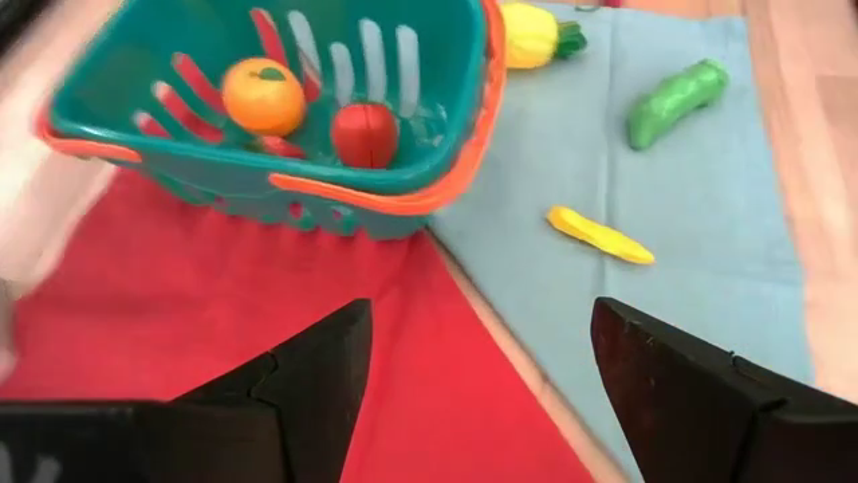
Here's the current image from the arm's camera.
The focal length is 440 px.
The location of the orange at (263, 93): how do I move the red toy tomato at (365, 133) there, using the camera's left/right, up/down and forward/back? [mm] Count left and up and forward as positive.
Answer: 68, 29, 9
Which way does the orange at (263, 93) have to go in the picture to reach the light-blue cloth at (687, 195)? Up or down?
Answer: down
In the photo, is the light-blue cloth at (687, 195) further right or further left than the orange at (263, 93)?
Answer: right
